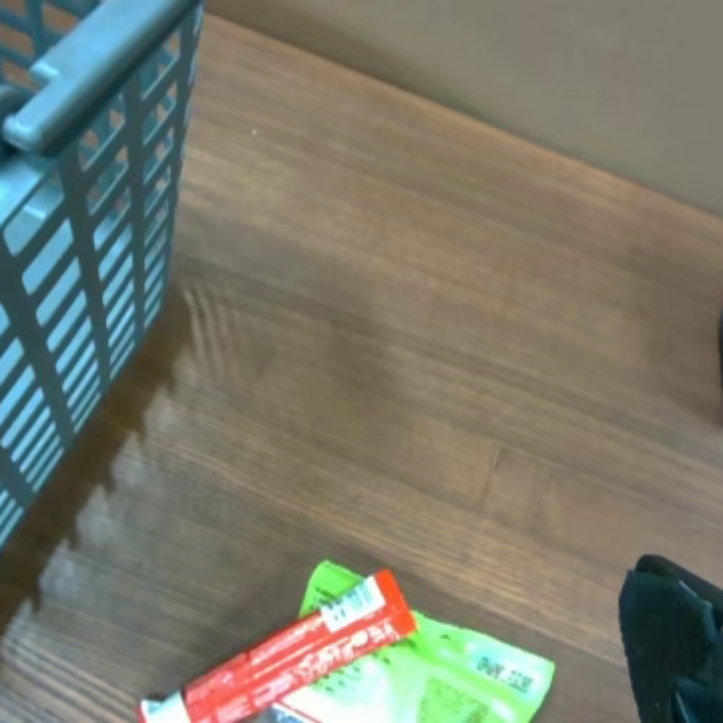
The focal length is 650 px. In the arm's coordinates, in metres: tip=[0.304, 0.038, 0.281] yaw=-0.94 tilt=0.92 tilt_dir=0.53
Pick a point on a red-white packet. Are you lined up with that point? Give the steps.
Red-white packet: at (364, 621)
Spot straight below the gripper: (230, 658)
Error right in the image ≈ 0.068 m
Error up in the image ≈ 0.018 m
Image right, in the arm's axes = (cos(yaw), sin(yaw)) = (cos(-0.94), sin(-0.94)) = (0.590, -0.808)
Image up, in the arm's axes = (-sin(yaw), cos(yaw)) = (0.808, 0.590)
Move = error right × image right + error up × image up = 0.068 × (0.590, -0.808) + 0.018 × (0.808, 0.590) = (0.055, -0.044) m
Target = tip + move = (0.304, 0.038) + (0.055, -0.044) = (0.359, -0.006) m
Distance to move = √(0.055² + (-0.044)²) = 0.070 m
Lined up (within 0.02 m)? 0.070 ≥ 0.02, so no
